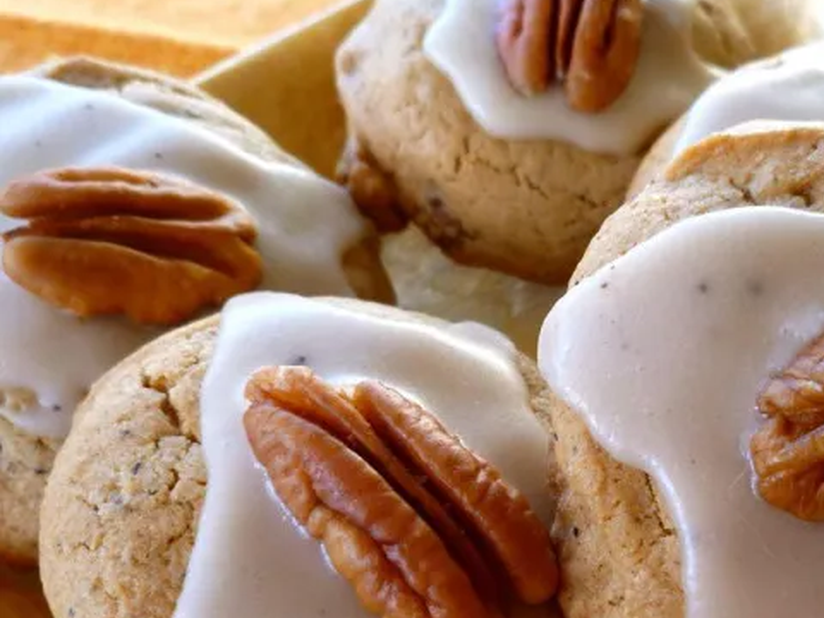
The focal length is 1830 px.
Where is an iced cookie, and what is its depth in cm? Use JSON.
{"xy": [335, 603], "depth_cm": 18.3}
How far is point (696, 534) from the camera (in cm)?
17.0
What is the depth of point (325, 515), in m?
0.183
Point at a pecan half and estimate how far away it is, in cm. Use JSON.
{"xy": [399, 508], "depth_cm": 18.1}
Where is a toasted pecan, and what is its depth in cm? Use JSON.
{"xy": [572, 19], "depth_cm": 23.7}
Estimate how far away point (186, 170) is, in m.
0.232
